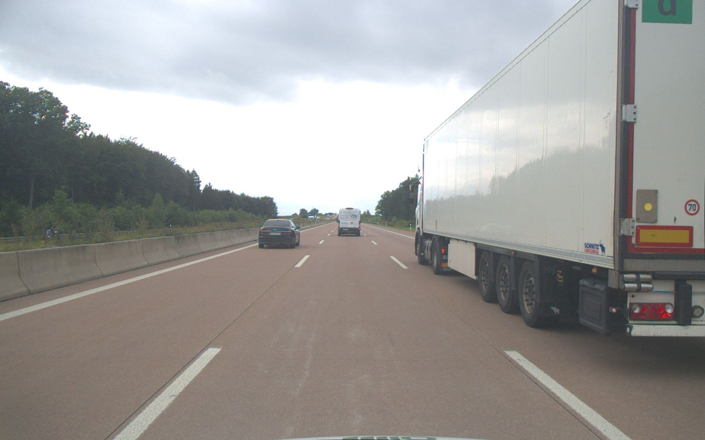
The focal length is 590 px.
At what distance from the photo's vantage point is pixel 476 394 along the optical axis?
5273 millimetres

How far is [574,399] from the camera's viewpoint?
16.9ft

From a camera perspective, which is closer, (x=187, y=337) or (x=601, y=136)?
(x=601, y=136)

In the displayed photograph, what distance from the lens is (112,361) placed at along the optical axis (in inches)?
250

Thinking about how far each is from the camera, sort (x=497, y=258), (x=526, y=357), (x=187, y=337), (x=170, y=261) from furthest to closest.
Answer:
(x=170, y=261)
(x=497, y=258)
(x=187, y=337)
(x=526, y=357)

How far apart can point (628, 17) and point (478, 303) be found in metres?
6.20

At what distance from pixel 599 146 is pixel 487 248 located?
17.2 ft

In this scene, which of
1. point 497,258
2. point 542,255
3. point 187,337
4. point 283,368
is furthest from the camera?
point 497,258

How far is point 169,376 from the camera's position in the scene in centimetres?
574

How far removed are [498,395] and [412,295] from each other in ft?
22.5

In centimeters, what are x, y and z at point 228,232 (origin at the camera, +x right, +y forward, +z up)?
(-697, 3175, -81)

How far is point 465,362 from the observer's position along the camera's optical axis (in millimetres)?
6496

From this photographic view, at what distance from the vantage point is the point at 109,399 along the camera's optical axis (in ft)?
16.4

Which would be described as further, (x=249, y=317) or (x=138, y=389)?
(x=249, y=317)

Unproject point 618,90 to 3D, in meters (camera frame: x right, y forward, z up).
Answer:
(2.54, 5.79, 1.18)

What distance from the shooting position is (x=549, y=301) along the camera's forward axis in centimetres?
802

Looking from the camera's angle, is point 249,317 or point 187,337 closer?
point 187,337

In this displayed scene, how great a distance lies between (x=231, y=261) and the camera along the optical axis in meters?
20.9

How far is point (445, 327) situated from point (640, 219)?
12.0 ft

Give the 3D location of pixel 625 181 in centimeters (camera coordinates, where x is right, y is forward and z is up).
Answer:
(254, 564, 32)

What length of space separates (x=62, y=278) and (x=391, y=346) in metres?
8.90

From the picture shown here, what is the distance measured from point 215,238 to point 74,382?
77.3 feet

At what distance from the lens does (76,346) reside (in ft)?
23.0
